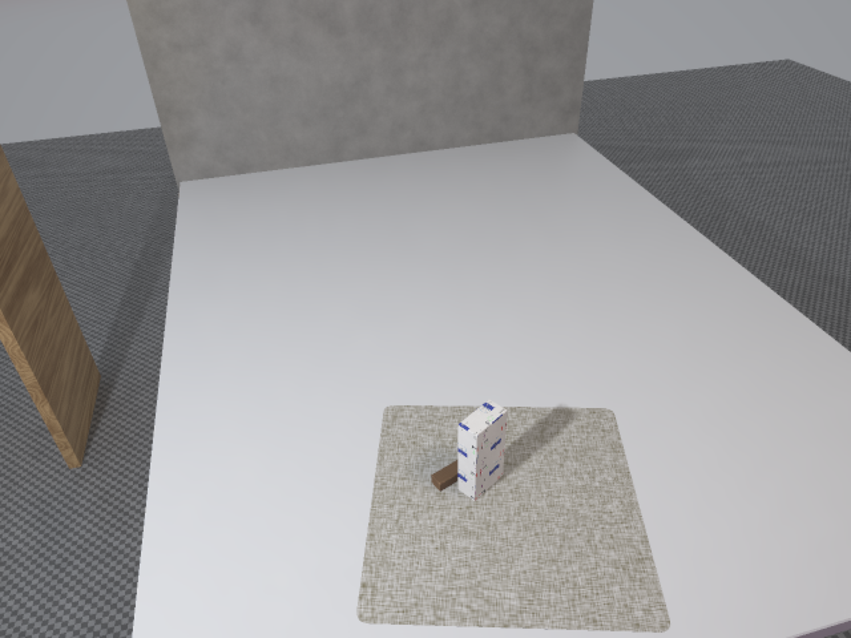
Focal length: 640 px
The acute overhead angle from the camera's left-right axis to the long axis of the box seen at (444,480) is 36 degrees.
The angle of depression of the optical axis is 37 degrees.
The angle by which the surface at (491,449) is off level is 90 degrees.
